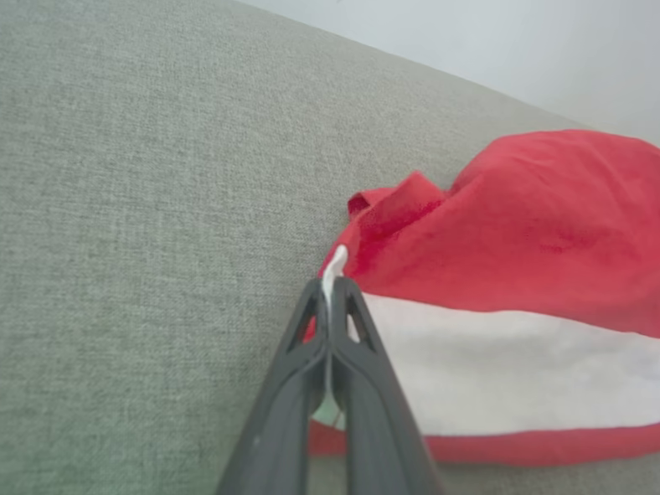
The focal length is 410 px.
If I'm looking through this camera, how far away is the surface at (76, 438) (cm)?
Approximately 9.1 cm.
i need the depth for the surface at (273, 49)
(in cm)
Approximately 27.1 cm.
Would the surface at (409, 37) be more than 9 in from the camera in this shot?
Yep.
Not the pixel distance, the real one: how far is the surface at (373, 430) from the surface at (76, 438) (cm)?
Approximately 7.5 cm.
